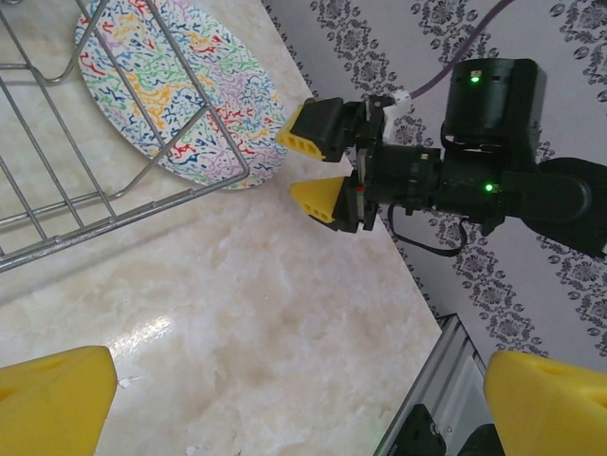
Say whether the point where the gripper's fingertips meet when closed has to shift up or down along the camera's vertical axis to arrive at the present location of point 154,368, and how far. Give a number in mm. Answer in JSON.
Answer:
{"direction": "down", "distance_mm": 71}

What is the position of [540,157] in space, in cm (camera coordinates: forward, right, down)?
(50.4, 33.2, -10.1)

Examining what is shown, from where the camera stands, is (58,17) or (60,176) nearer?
(60,176)

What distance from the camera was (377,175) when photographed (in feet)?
1.085

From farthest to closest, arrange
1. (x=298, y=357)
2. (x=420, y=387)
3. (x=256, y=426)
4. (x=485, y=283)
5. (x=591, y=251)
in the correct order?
(x=485, y=283), (x=420, y=387), (x=298, y=357), (x=256, y=426), (x=591, y=251)

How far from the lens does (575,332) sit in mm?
547

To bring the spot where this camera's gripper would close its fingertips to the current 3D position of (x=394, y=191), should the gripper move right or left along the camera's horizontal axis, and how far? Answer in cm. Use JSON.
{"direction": "right", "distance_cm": 8.5}

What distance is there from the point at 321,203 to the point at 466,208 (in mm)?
143

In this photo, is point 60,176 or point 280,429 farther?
point 280,429

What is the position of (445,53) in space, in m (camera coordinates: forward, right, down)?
(0.534, 0.214, -0.256)

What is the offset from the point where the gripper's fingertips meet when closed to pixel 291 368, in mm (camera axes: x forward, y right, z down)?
(278, -6, 102)

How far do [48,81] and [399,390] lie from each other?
0.497m

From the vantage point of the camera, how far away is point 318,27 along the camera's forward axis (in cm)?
63.3

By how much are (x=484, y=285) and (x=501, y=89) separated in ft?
1.322

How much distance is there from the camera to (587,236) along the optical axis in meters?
0.251

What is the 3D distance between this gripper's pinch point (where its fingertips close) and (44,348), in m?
0.229

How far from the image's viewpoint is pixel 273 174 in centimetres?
44.2

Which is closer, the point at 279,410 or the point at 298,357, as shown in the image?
the point at 279,410

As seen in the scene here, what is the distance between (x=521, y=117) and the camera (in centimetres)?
27.9

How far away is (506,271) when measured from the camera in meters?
0.575

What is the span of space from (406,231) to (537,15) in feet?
1.142

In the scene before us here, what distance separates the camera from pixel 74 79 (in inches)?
12.97

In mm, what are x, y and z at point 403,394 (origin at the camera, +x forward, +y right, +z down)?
(471, 135, 207)

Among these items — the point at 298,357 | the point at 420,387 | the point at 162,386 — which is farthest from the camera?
the point at 420,387

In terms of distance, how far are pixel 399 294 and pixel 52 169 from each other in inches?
17.88

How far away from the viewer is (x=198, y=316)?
1.068 feet

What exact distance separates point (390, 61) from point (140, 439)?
58.3 cm
